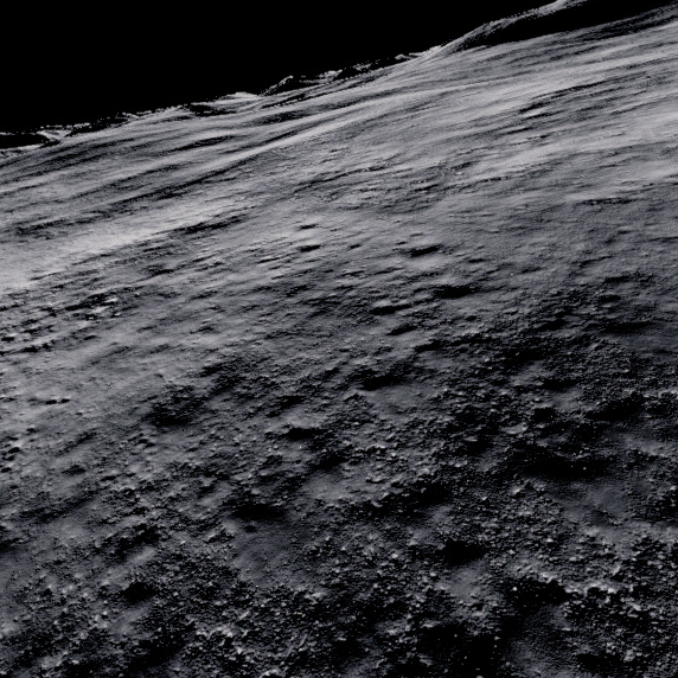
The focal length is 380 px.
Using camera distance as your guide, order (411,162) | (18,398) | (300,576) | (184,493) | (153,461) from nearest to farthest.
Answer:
(300,576), (184,493), (153,461), (18,398), (411,162)

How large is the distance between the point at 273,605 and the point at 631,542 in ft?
18.9

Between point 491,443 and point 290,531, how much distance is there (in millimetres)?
4259

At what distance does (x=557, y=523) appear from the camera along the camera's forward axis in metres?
6.48

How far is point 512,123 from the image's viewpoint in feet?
84.9

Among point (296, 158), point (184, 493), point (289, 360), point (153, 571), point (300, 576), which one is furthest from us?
point (296, 158)

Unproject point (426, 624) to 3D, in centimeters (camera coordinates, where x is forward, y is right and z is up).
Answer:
(590, 130, -427)

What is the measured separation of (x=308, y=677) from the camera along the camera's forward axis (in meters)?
5.73

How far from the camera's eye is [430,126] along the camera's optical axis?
106ft

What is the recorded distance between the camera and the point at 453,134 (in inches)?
1091

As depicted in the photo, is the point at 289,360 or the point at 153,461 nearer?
the point at 153,461

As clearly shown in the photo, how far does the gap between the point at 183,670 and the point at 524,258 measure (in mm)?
12809

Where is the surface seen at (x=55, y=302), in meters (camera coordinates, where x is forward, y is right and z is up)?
(19.68, -15.08, 1.94)

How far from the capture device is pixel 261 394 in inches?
404

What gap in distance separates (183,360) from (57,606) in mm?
6759

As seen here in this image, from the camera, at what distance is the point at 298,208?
23.0m

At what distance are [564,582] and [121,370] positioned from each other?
42.6ft

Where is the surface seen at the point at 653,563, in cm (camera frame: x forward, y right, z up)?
(582, 461, -328)

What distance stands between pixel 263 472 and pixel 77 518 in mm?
4296

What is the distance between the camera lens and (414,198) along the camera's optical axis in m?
18.7

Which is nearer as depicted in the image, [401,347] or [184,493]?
[184,493]

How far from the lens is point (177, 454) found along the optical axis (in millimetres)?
9314
